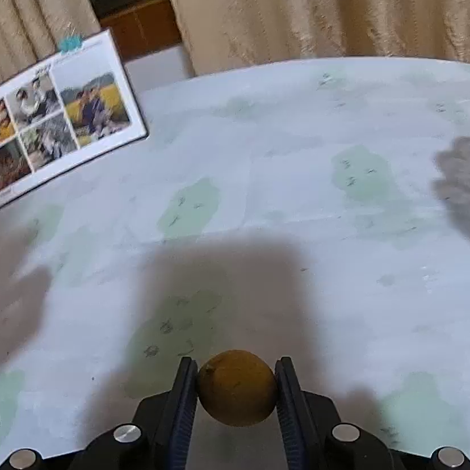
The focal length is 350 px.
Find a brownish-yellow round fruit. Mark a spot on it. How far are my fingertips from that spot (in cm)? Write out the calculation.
Where the fingertips would meet: pixel (235, 377), depth ≈ 12.9 cm
Brownish-yellow round fruit: pixel (238, 389), depth ≈ 10.5 cm
Forward = object depth - fingertip depth = 10.5 - 12.9 = -2.4 cm
Right of the fingertips ≈ 0.1 cm
Down from the fingertips ≈ -0.3 cm
Distance = √(forward² + right² + down²) = √((-2.4)² + 0.1² + (-0.3)²) = 2.4 cm
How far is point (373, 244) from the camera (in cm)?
17.7
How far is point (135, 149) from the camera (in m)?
0.35
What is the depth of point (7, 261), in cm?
26.9
